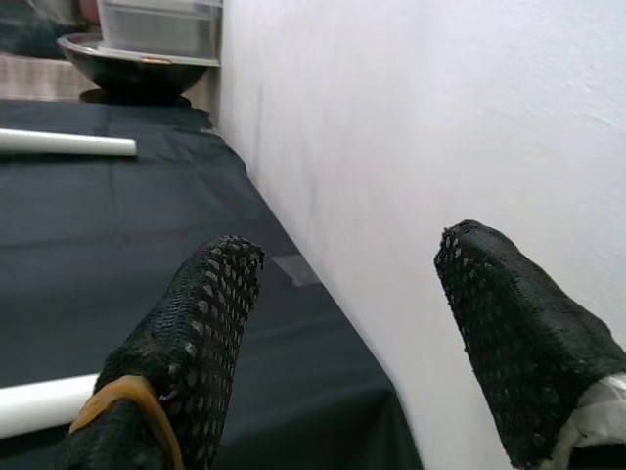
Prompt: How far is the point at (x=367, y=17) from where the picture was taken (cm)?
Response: 41 cm

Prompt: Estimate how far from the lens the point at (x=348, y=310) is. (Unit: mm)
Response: 447 mm

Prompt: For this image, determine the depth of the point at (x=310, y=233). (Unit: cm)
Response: 55 cm

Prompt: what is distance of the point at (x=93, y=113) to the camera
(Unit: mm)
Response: 813 mm

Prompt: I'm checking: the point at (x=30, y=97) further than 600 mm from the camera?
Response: yep

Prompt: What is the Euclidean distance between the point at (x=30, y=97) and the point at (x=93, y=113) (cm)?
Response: 62 cm

